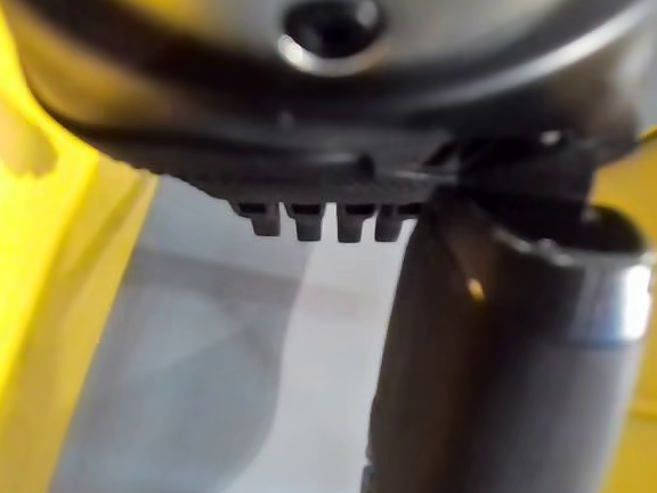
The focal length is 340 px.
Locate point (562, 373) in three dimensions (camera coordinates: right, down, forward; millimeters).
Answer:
(30, 16, 42)

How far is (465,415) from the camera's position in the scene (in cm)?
4.8

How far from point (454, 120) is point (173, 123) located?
1.52 inches

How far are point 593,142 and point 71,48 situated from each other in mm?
70

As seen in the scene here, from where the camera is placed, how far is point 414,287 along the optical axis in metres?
0.063

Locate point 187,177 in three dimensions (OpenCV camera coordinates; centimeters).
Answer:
(-2.6, -1.2, 6.3)

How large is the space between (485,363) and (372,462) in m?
0.047

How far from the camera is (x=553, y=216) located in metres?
0.050

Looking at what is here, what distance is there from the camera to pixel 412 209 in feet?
0.290

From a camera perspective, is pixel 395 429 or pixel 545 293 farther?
pixel 395 429

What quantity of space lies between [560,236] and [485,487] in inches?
1.51

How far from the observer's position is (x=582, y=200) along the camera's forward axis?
51 millimetres

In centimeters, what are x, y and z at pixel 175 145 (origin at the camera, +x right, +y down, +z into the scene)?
(-2.3, -1.5, 5.3)

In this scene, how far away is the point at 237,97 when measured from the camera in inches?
1.83

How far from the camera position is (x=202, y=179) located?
0.211 ft

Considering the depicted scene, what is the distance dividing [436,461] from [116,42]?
7.4cm

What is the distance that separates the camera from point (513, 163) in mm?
52

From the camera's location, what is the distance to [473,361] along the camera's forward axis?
0.046m

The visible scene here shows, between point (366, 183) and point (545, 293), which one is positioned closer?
point (545, 293)

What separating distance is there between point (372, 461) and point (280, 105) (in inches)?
2.99
